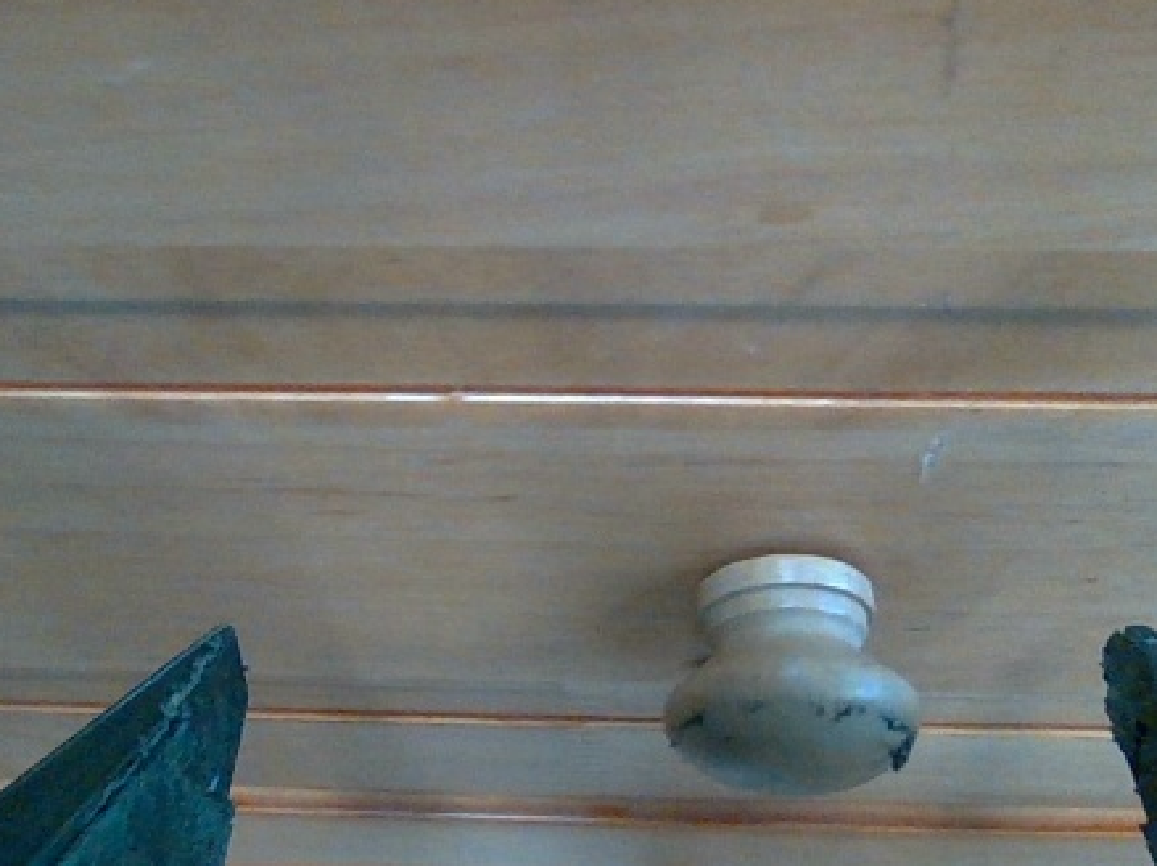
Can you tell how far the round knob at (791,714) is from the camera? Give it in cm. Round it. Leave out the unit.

9

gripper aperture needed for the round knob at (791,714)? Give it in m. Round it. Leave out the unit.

0.02

